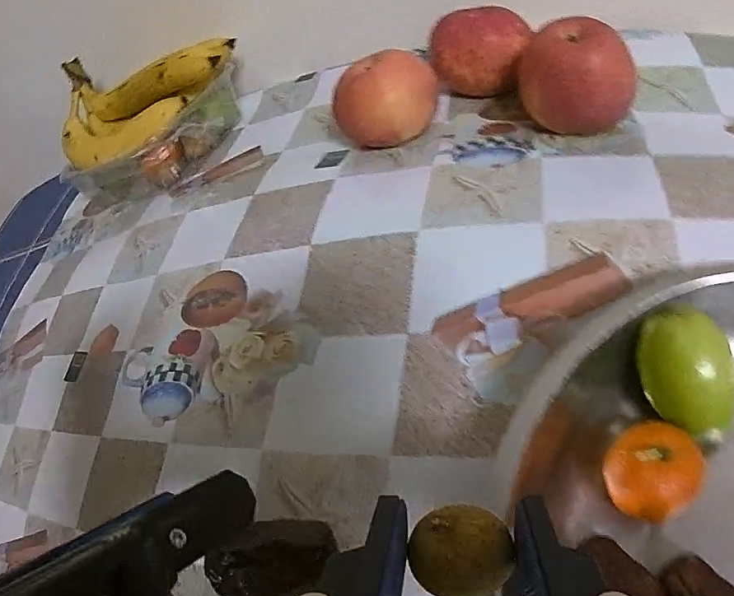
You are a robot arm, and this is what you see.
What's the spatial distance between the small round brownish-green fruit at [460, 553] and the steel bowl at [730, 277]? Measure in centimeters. 15.4 centimeters
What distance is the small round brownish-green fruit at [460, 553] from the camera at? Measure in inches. Looks like 4.2 inches.
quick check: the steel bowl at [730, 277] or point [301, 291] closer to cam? I'd say the steel bowl at [730, 277].
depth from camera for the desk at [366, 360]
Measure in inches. Approximately 9.5 inches.
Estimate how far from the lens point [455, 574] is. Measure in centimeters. Somewhere near 10.5 centimeters.
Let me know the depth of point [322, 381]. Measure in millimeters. The depth is 242 millimeters.
